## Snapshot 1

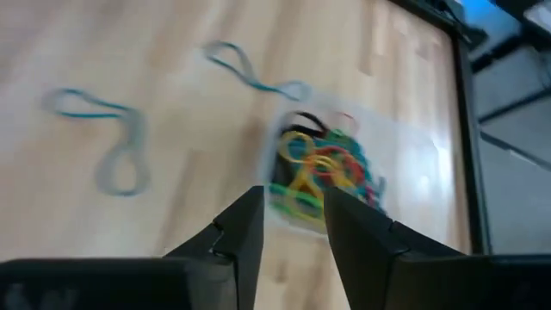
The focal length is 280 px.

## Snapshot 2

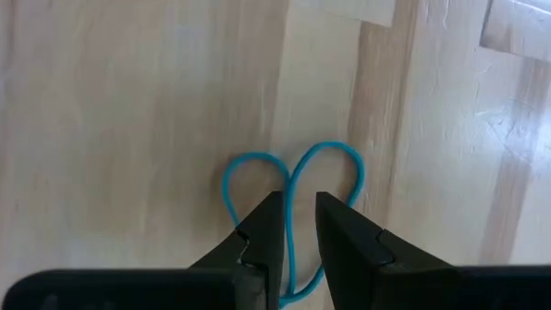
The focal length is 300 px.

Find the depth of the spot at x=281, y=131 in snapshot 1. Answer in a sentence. Its depth is about 13.6 in.
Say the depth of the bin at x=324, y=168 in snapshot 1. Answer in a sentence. That's 11.4 in.
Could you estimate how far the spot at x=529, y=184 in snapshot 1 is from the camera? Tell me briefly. About 73.7 in.
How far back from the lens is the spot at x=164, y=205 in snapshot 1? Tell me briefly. Around 10.7 in.
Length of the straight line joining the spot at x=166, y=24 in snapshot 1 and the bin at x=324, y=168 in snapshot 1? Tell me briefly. roughly 10.1 in
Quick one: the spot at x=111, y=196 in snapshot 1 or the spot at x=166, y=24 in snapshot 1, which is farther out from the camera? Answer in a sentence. That would be the spot at x=166, y=24 in snapshot 1.
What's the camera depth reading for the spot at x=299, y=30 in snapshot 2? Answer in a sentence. The spot at x=299, y=30 in snapshot 2 sits about 4.5 in away.
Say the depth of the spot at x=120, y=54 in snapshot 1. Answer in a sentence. The depth is 12.0 in.
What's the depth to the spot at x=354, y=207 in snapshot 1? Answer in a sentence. It's 3.4 in away.
